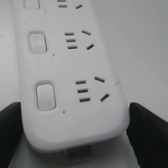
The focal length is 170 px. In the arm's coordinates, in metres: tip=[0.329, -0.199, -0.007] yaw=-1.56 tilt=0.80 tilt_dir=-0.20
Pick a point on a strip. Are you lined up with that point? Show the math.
Strip: pixel (68, 70)
Spot straight below the gripper: (76, 122)
Error right in the picture: about -0.009 m
Error up in the picture: about 0.033 m
Picture right, in the arm's axes = (cos(yaw), sin(yaw)) = (cos(-1.56), sin(-1.56)) = (0.011, -1.000)
Picture up, in the arm's axes = (-sin(yaw), cos(yaw)) = (1.000, 0.011)
Move = error right * picture right + error up * picture up = -0.009 * (0.011, -1.000) + 0.033 * (1.000, 0.011) = (0.033, 0.009) m
Target = tip + move = (0.329, -0.199) + (0.033, 0.009) = (0.362, -0.190) m
Distance to move = sqrt(0.033^2 + 0.009^2) = 0.034 m
Lined up (within 0.02 m)? 0.034 >= 0.02, so no
